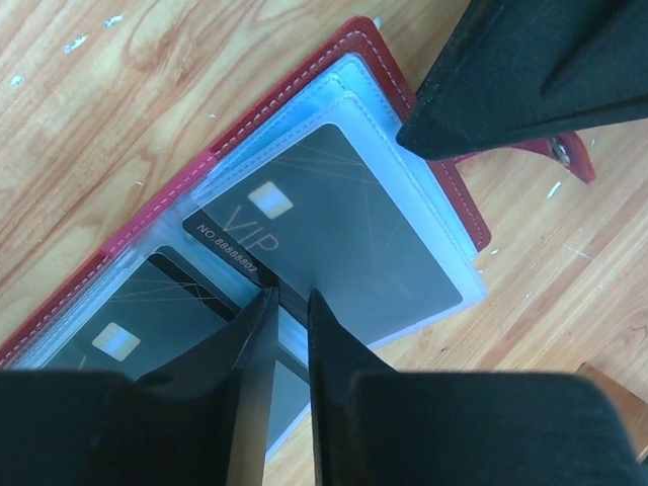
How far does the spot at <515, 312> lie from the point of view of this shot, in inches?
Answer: Approx. 8.7in.
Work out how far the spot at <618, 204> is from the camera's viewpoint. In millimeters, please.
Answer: Approx. 221mm.
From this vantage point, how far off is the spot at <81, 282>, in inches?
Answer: Approx. 4.8in.
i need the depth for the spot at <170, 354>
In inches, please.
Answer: Approx. 5.2in.
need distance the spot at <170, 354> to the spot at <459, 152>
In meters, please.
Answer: Approx. 0.103m.
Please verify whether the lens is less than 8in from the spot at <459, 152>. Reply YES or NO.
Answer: YES.
